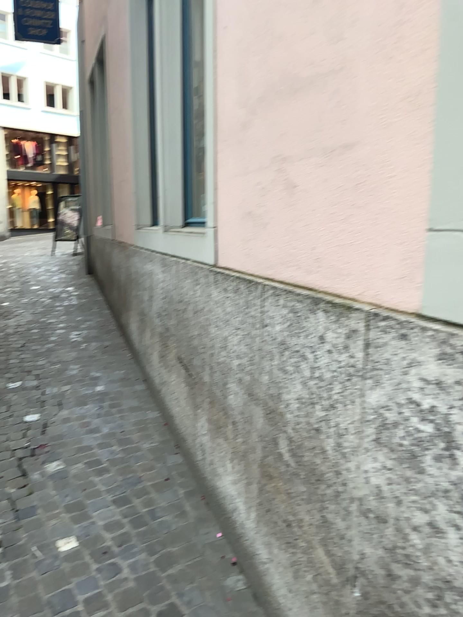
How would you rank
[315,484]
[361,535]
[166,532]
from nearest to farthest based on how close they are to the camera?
[361,535] < [315,484] < [166,532]

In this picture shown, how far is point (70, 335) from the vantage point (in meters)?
4.99

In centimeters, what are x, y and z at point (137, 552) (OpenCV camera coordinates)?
(-39, 106, 217)

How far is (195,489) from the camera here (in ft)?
8.39

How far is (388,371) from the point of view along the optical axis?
1.12 m

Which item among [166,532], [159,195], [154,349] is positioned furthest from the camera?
[159,195]

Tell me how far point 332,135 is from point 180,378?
5.60 feet

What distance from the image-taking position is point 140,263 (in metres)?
3.75

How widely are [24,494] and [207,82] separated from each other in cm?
221

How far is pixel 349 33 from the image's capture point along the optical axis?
125 cm

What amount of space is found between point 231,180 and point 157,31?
2325mm

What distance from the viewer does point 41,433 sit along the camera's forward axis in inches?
125

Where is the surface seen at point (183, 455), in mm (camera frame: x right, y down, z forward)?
(-255, 831, 2773)

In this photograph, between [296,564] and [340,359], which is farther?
[296,564]

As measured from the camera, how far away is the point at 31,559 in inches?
84.6

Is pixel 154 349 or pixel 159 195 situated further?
pixel 159 195

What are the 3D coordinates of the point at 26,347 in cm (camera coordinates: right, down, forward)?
(-184, 41, 464)

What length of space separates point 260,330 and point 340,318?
1.63ft

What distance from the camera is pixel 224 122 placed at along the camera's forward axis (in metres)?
2.08

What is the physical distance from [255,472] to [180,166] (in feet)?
7.05

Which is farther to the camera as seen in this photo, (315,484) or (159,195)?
(159,195)

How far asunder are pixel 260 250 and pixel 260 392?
50 cm

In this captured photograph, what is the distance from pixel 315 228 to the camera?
4.72 feet
